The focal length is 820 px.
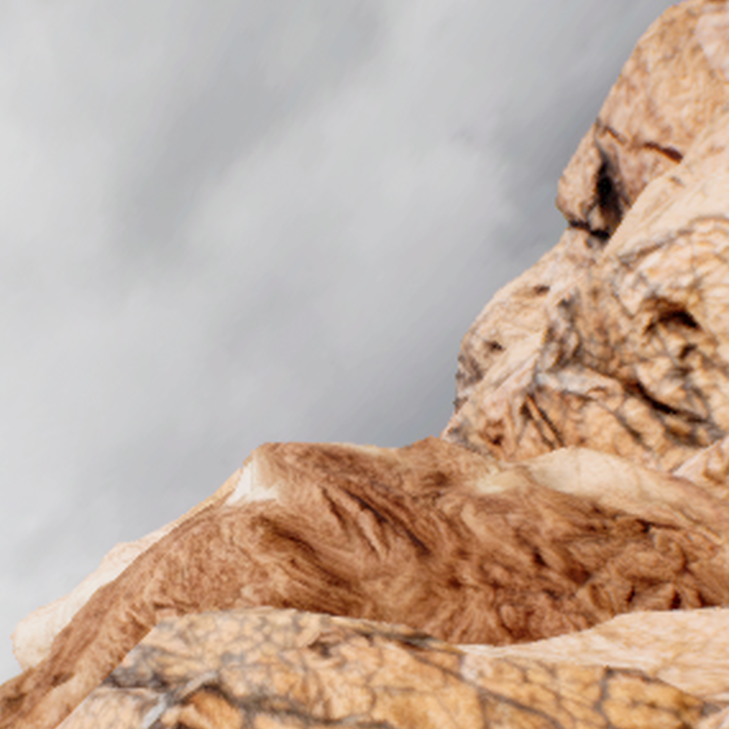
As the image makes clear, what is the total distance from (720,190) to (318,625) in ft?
122

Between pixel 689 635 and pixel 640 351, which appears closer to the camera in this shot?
pixel 689 635

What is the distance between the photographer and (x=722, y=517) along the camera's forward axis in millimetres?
22587

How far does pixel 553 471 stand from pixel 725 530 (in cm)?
441

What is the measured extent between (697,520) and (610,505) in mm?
2053

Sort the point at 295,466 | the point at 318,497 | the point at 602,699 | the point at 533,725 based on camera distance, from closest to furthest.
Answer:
the point at 533,725 → the point at 602,699 → the point at 318,497 → the point at 295,466

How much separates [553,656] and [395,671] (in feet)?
18.8

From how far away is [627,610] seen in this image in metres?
17.3

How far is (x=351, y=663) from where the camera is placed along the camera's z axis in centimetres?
1018

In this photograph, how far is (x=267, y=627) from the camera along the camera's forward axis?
11.7m

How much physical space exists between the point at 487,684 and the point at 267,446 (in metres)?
9.57

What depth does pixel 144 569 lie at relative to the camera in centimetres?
1574

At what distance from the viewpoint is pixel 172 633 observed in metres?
11.8

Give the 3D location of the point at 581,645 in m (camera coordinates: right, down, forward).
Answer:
(4.11, 5.44, 15.56)

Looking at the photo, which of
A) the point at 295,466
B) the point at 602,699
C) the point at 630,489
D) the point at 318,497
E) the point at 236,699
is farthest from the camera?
the point at 630,489

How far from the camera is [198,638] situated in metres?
11.6

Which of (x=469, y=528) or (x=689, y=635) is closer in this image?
(x=689, y=635)

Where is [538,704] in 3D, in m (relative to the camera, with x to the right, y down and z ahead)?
(2.18, 4.31, 10.06)

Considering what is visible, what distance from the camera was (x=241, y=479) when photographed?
680 inches

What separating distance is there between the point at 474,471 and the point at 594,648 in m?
6.36

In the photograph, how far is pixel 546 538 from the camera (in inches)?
713

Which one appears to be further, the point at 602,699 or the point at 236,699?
the point at 602,699

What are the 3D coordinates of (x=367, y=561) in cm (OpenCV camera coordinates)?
(2, 394, 1586)
